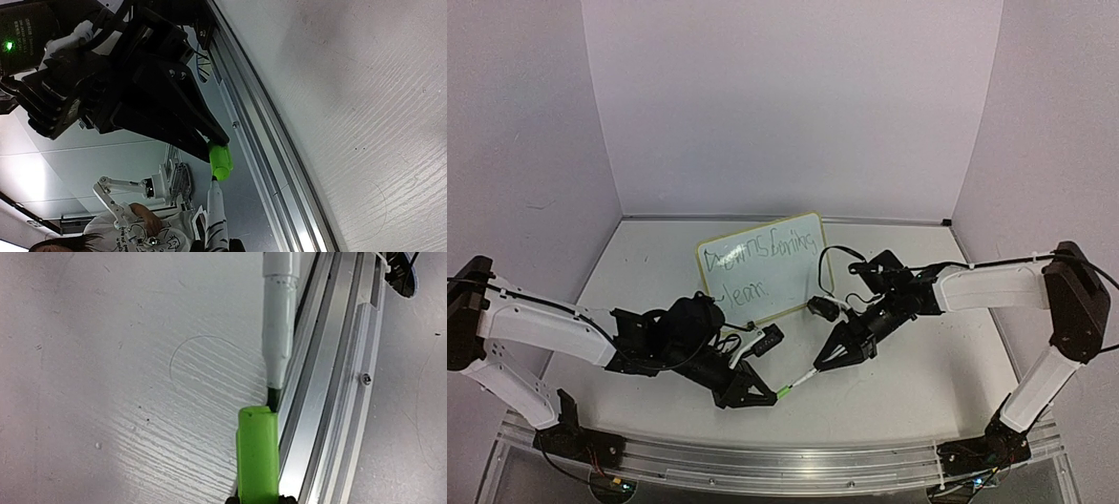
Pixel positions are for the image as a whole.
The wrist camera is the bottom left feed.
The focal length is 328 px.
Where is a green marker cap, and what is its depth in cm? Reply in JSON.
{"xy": [257, 471], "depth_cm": 8.4}
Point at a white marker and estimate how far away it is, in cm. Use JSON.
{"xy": [278, 297], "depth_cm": 8.3}
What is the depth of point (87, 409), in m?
0.167
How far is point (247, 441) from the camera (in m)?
0.086
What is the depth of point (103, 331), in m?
0.185
